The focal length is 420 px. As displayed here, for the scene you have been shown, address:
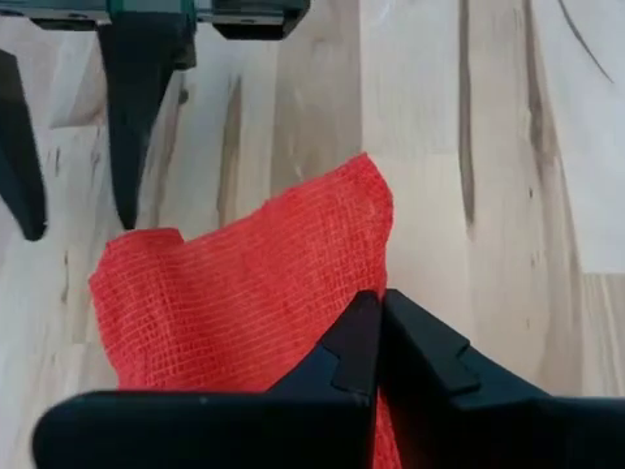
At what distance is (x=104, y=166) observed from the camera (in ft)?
0.751

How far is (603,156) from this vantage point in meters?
0.178

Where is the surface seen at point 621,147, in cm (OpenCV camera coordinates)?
(13.5, -3.8, 17.8)

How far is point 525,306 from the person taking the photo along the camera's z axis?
0.543ft

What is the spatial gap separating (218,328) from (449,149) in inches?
5.05

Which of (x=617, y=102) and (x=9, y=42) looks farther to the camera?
(x=9, y=42)

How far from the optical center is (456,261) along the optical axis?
0.578 feet

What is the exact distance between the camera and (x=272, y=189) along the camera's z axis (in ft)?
0.670

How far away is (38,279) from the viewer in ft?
0.703

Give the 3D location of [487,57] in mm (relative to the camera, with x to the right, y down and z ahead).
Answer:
(86, -87, 204)

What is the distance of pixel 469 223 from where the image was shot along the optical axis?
0.589 feet

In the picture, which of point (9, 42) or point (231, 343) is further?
point (9, 42)

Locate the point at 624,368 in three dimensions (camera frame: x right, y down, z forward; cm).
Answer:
(11.8, 5.0, 15.3)

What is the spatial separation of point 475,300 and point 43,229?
6.88 inches

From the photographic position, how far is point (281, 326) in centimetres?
13.9

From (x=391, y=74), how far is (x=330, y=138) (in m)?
0.046

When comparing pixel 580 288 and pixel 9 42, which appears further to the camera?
pixel 9 42

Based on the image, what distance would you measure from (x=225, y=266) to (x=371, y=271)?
54mm

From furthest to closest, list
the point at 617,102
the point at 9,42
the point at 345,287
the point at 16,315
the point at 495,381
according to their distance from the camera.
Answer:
the point at 9,42, the point at 16,315, the point at 617,102, the point at 345,287, the point at 495,381

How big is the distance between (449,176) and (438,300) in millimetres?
56

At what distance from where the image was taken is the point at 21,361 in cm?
20.1

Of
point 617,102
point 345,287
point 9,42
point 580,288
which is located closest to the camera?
point 345,287

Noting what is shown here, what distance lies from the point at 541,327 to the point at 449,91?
0.379 feet
